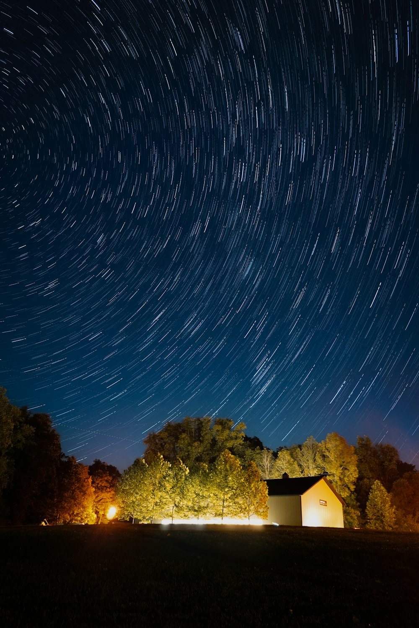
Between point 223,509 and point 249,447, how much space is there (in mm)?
29927

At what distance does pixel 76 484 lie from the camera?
4569cm

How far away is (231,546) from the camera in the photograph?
57.4ft

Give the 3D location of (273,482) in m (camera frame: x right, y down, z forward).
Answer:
(7.35, 19.39, 46.22)

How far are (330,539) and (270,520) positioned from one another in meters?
22.3

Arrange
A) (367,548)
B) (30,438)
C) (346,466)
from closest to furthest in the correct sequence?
(367,548)
(30,438)
(346,466)

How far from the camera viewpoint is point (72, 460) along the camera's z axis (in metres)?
47.6

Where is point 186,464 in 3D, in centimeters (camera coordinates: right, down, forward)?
(-291, 1928, 5131)

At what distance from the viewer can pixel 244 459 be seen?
2169 inches

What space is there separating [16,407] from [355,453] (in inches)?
1751

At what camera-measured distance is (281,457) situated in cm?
5522

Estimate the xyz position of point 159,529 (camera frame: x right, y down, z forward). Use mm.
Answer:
(-3057, 13272, 24750)

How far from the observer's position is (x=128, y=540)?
59.5ft

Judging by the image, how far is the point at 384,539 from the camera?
78.1ft

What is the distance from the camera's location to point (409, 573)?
14.0 m

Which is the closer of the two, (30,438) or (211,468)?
(30,438)

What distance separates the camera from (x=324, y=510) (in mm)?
42875

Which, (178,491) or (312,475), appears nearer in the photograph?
(178,491)

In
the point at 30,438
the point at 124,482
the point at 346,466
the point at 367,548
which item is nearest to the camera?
the point at 367,548

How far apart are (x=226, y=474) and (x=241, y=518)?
4.46m

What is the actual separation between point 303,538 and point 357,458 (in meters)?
36.3

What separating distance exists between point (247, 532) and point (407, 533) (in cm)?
1660

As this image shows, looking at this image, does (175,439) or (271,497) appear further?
(175,439)
